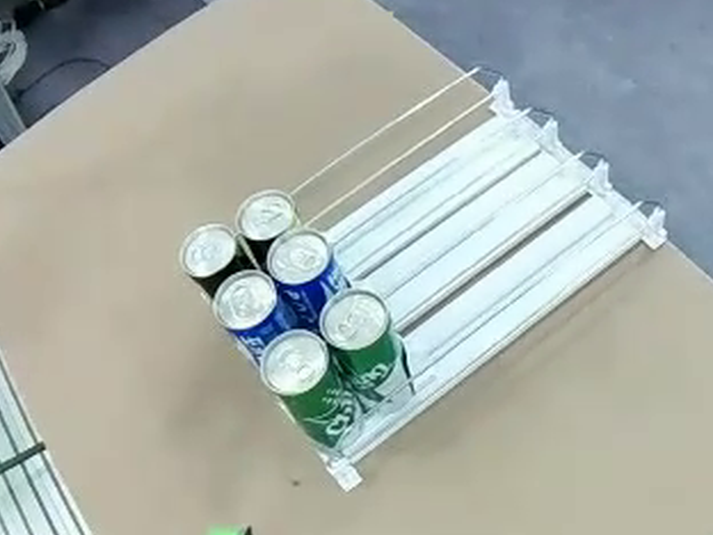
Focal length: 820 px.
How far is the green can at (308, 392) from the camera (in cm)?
61.5
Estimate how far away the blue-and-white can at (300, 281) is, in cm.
62.9
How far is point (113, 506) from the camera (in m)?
0.71
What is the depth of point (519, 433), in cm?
69.9
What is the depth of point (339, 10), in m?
0.98
